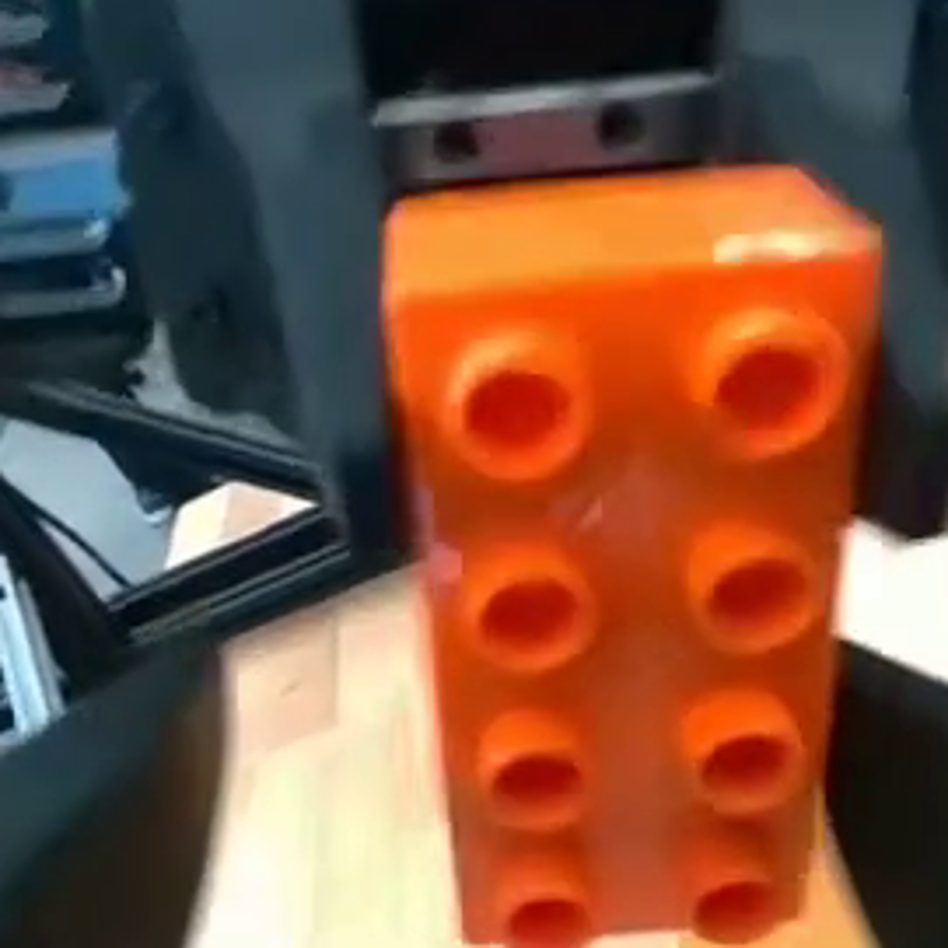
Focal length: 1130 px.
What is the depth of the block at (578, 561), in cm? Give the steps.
Real size ≈ 3.0 cm
Edge pixels: (422, 573), (841, 543)
Size in pixels = √((841 − 422)² + (573 − 543)²) = 420 px
Depth = focal length × real size ÷ size in pixels = 1130 × 3.0 ÷ 420 = 8.1 cm
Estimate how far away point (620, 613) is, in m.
0.083
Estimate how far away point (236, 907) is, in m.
0.483
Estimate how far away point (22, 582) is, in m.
0.634
